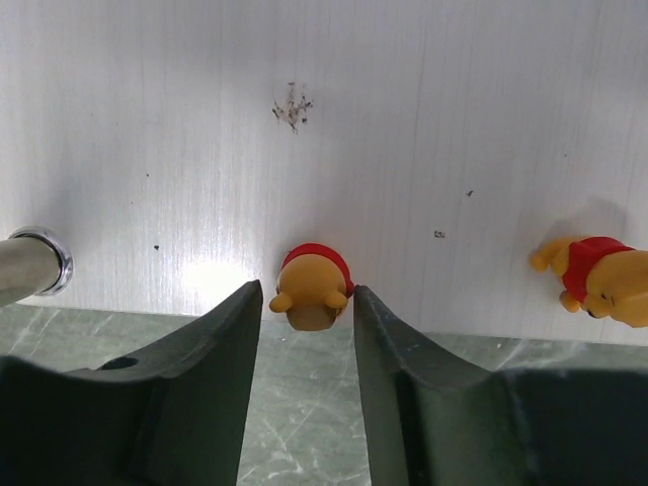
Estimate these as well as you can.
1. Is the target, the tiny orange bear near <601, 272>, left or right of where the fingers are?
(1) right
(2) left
(1) right
